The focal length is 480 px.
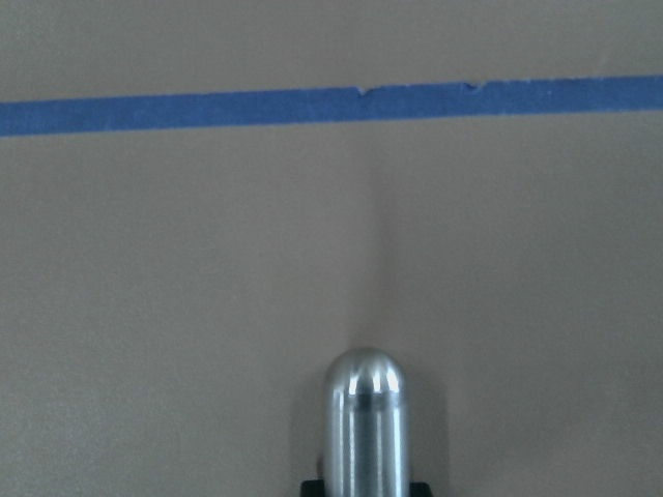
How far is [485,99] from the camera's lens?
14.3 cm

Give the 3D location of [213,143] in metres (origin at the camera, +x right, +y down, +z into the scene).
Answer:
(-0.036, -0.033, 0.146)

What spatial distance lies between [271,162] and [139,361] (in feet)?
0.25

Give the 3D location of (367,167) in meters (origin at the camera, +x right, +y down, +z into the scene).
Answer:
(0.011, -0.025, 0.146)

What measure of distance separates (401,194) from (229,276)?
0.06m

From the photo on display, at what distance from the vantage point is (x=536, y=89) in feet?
0.47

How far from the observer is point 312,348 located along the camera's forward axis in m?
0.15

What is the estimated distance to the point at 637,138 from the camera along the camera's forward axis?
14.3cm

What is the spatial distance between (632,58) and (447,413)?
0.12m

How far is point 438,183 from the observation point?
5.74 inches

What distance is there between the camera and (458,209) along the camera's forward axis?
14.7cm

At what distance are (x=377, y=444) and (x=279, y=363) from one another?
0.129 ft

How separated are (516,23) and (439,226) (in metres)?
0.06

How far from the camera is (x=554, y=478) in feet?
0.51

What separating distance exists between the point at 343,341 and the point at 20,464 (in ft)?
0.38

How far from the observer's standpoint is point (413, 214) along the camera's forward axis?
0.15m

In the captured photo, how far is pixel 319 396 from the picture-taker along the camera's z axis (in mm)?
155

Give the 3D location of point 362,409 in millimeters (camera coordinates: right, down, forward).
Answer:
(9, 46, 139)
